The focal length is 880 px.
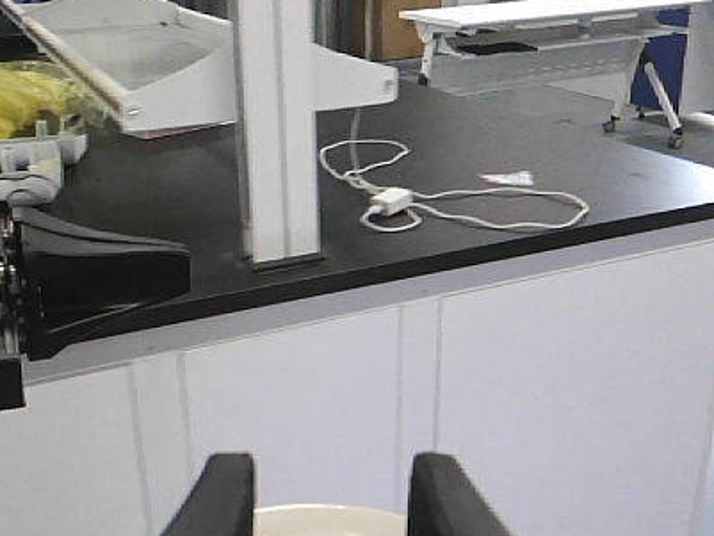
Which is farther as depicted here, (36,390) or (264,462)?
(264,462)

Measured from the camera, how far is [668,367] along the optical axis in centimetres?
131.1

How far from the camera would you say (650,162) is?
1.455 m

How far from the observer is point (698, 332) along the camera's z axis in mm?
1312

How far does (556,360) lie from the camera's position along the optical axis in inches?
47.52

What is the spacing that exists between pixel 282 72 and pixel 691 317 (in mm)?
705

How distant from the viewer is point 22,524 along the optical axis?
0.955 m

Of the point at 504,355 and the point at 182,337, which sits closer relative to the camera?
the point at 182,337

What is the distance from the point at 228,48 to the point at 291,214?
20.1cm

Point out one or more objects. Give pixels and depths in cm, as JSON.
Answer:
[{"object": "black-topped bench", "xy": [474, 155], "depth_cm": 154.0}]

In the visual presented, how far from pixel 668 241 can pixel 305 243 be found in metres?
0.513

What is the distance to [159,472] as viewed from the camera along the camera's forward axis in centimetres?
100.3

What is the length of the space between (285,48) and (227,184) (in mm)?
448

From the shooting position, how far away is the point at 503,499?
125.8cm

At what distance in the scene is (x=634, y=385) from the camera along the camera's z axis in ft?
4.240

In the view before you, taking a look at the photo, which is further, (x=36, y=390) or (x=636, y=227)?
(x=636, y=227)

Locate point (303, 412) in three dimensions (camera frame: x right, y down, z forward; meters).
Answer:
(-0.064, 0.175, 1.058)

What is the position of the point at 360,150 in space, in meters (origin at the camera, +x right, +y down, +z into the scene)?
(0.007, -0.212, 1.602)
